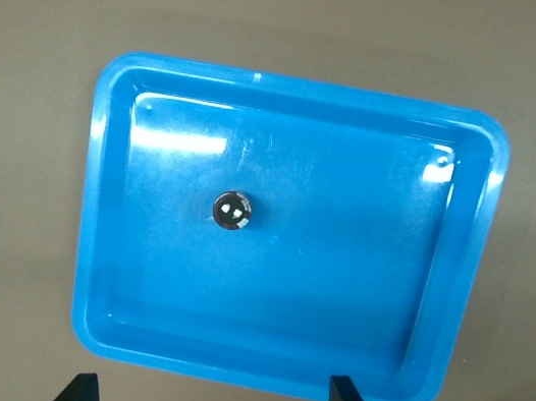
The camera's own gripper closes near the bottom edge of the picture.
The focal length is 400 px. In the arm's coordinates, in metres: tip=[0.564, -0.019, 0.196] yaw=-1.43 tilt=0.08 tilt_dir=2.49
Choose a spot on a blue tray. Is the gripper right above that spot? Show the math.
Blue tray: at (370, 188)
Where the gripper would land: (240, 283)
Offset right in the image ≈ 0.116 m
Offset up in the image ≈ 0.085 m
Image right, in the arm's axes = (cos(yaw), sin(yaw)) = (cos(-1.43), sin(-1.43)) = (0.140, -0.990)
Image up, in the arm's axes = (-sin(yaw), cos(yaw)) = (0.990, 0.140)
Move = offset right × image right + offset up × image up = 0.116 × (0.140, -0.990) + 0.085 × (0.990, 0.140) = (0.100, -0.103) m
New position = tip + move = (0.564, -0.019) + (0.100, -0.103) = (0.664, -0.122) m
Distance to move = √(0.100² + (-0.103)²) = 0.144 m
Lined up (within 0.02 m)? 0.144 ≥ 0.02, so no
